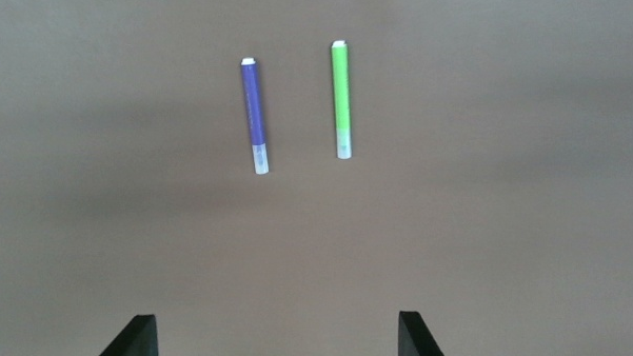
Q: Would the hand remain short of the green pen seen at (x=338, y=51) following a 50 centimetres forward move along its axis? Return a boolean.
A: false
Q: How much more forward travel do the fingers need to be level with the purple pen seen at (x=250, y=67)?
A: Along the gripper's pointing direction, the purple pen seen at (x=250, y=67) lies ahead of the fingertips by 29.9 centimetres.
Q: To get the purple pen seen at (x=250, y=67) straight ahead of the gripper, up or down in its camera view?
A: In the wrist camera image, pointing straight at the purple pen seen at (x=250, y=67) requires the gripper to move up.
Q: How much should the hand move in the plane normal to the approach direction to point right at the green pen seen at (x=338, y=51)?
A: The sideways and vertical offset from the gripper's axis to the green pen seen at (x=338, y=51) is 4.6 centimetres right and 16.3 centimetres up.
